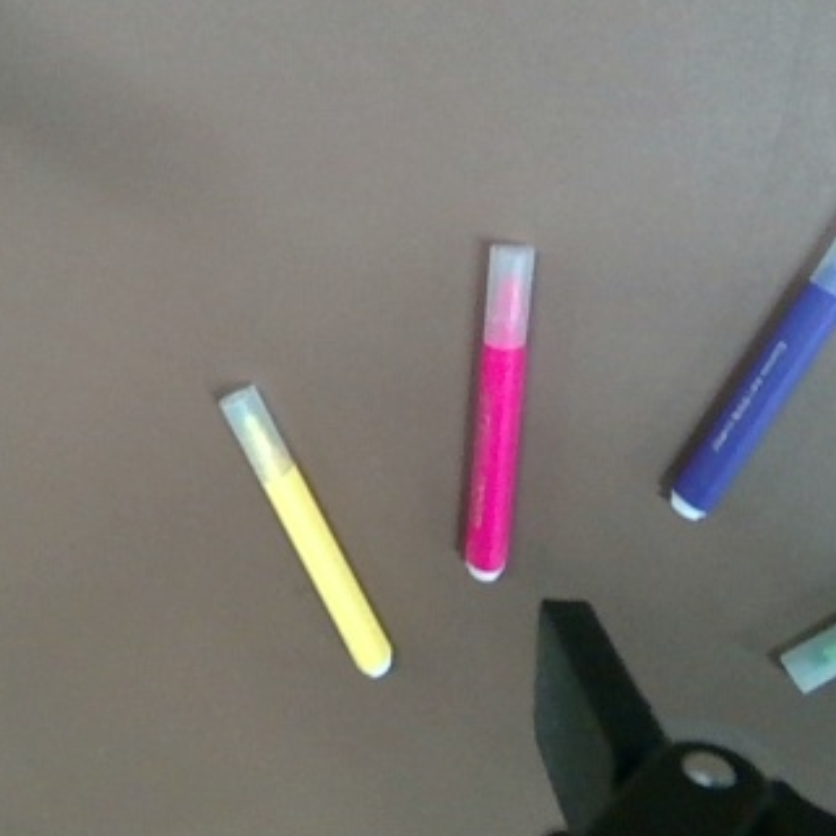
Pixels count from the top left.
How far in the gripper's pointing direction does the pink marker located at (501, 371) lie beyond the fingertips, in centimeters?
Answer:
20.0 cm
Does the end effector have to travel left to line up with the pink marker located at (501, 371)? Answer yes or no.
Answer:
no
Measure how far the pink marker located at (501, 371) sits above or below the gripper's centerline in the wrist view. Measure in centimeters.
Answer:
1.2 cm up
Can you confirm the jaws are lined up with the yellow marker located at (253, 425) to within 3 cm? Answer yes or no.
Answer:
yes
